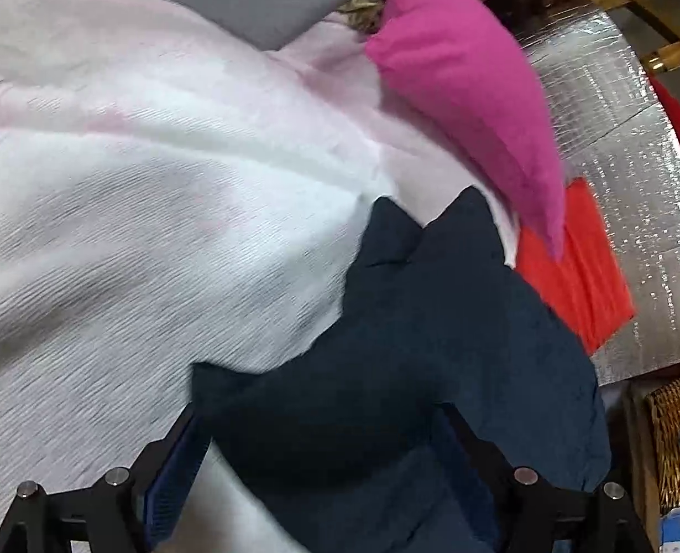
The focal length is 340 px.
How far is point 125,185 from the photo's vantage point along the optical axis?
0.121 m

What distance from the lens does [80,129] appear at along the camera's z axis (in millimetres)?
112

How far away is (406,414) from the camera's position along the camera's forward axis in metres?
0.120

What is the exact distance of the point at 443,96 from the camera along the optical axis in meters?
0.274

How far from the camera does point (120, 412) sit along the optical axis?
0.087 meters

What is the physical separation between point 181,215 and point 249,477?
0.113 metres

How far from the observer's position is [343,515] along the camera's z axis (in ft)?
0.357

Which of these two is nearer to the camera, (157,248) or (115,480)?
(115,480)

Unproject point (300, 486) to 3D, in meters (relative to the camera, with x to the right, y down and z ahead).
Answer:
(-0.014, 0.079, 0.111)

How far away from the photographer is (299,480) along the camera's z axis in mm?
110

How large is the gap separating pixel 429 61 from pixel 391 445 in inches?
11.36

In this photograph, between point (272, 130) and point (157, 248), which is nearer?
point (157, 248)

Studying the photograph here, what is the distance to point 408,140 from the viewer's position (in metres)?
0.378

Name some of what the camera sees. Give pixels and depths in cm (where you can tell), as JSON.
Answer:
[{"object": "dark navy garment", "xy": [428, 358]}, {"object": "pink pillow", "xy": [474, 98], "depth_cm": 26.9}, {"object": "silver foil mat", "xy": [650, 203]}, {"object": "white bedspread", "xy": [97, 203], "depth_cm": 10.9}]

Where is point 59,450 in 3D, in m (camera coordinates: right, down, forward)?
(-0.085, 0.050, 0.066)

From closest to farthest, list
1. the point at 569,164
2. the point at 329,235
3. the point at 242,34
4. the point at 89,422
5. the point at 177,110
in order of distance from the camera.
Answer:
the point at 89,422, the point at 177,110, the point at 329,235, the point at 242,34, the point at 569,164

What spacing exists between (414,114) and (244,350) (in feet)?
1.170

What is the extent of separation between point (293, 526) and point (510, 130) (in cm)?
36.4
